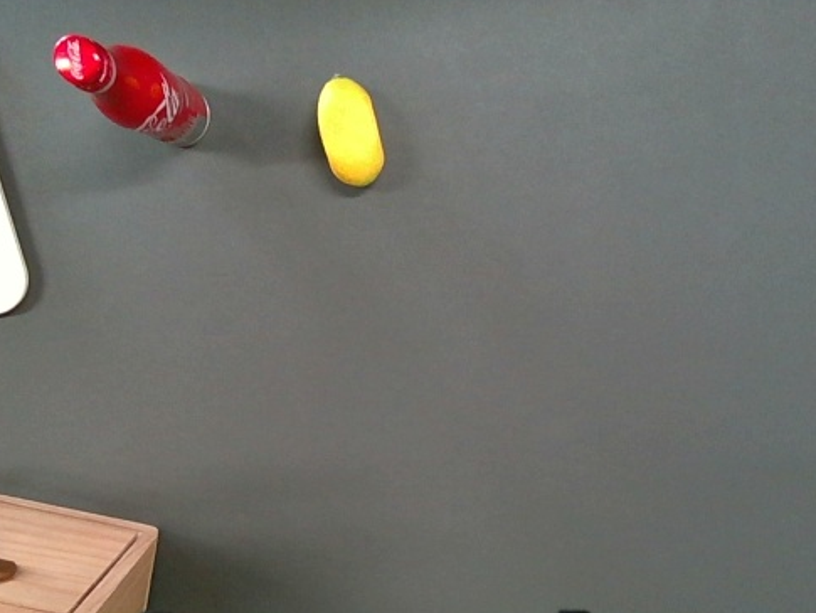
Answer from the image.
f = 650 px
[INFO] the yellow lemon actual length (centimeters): 8.6
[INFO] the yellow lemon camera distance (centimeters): 50.8
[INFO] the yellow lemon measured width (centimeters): 4.5
